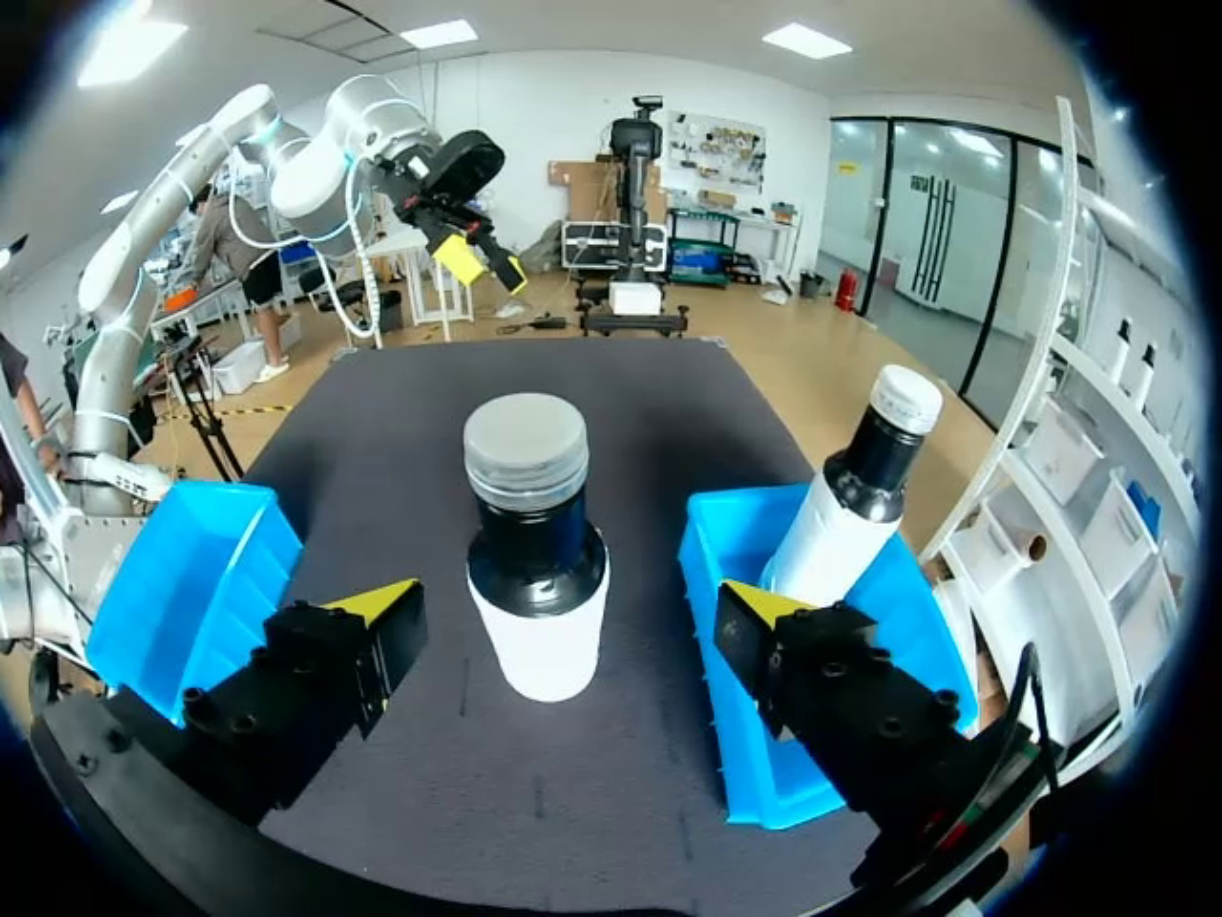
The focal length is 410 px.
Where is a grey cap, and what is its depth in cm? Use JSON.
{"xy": [524, 440], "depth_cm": 12.2}
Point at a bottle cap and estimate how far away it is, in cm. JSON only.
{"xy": [905, 400], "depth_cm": 15.1}
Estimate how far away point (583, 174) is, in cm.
316.6
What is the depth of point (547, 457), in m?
0.116
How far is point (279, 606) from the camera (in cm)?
25.0
